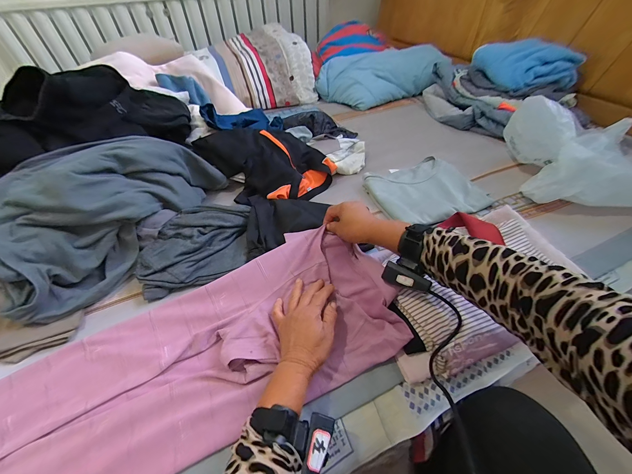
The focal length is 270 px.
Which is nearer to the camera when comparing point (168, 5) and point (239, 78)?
point (239, 78)

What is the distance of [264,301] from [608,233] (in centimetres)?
83.6

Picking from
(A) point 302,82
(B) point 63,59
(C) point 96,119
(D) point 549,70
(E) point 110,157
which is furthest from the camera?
(B) point 63,59

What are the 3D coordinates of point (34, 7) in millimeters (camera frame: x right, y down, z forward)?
(-1283, -1046, 1224)

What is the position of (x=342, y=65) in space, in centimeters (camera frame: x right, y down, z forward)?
(11.5, -73.5, 115.1)

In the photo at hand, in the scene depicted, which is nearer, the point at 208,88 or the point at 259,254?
the point at 259,254

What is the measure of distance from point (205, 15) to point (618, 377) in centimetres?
195.8

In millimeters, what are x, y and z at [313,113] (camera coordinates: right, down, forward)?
(-8, -397, 868)

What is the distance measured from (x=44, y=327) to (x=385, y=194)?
28.52 inches

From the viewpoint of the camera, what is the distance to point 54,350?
1.439ft

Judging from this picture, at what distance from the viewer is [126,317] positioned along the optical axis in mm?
480

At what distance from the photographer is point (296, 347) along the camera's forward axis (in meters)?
0.375

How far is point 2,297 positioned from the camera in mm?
448

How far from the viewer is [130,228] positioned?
0.538 metres

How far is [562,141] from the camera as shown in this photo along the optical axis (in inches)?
22.21

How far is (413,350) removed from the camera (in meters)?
0.409

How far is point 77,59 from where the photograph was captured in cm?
138.8

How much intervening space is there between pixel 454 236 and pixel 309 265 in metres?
0.239

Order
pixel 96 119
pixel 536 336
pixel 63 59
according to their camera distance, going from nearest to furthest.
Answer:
1. pixel 536 336
2. pixel 96 119
3. pixel 63 59

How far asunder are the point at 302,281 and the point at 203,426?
0.824ft

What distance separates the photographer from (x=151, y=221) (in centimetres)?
56.4

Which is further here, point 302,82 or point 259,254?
point 302,82

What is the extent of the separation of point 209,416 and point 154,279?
0.864 ft
